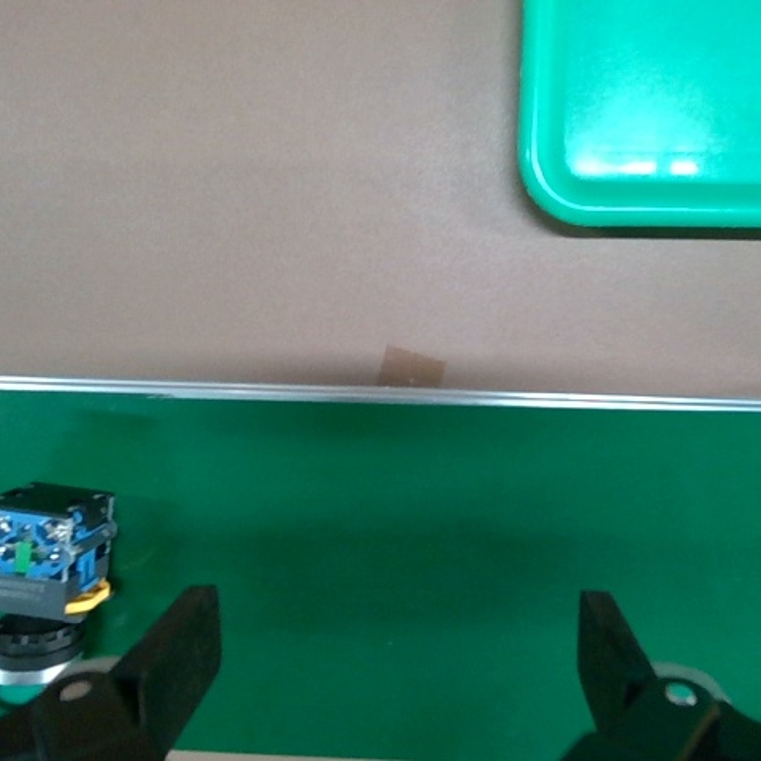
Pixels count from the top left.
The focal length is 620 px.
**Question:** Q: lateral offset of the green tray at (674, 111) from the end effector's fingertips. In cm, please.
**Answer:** right 11.4 cm

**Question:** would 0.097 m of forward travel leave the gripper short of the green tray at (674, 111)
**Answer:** yes

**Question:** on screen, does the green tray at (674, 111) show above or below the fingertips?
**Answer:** above

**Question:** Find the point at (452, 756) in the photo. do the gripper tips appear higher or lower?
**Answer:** higher

